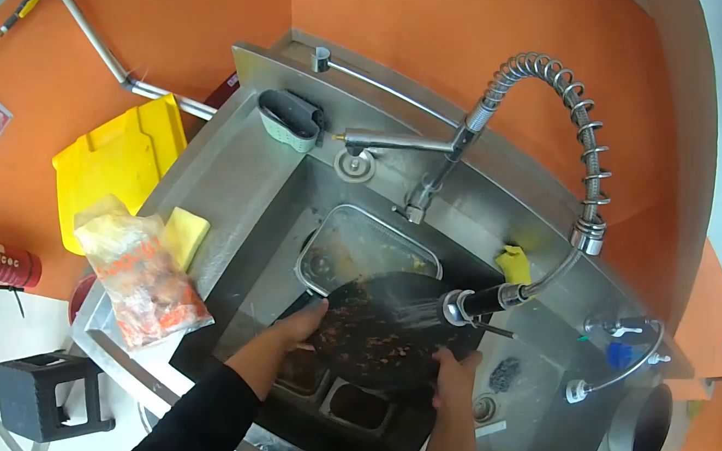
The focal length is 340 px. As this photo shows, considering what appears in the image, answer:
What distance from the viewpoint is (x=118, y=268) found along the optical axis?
47.2cm

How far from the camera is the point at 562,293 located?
721 millimetres

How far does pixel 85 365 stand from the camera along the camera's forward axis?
2.904 ft

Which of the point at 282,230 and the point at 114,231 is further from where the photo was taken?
the point at 282,230

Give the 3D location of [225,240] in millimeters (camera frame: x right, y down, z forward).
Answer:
(-251, 25, 588)

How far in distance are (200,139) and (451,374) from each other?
2.126 ft

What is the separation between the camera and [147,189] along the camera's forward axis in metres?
0.719

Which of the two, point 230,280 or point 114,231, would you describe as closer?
point 114,231

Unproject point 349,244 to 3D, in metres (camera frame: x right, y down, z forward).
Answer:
(-0.028, 0.045, 0.800)

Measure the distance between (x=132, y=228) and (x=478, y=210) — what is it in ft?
2.239

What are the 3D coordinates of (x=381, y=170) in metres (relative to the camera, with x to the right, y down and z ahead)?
(0.043, -0.115, 0.693)

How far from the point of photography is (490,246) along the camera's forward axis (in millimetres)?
671

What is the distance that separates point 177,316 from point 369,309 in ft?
1.247

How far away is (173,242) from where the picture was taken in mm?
551

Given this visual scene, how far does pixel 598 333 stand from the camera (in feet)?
2.132

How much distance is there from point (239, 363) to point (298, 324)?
0.137 m

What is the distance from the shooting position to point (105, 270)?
0.469 meters

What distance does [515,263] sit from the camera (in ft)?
2.109

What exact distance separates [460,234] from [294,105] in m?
0.424

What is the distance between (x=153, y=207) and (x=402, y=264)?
22.58 inches
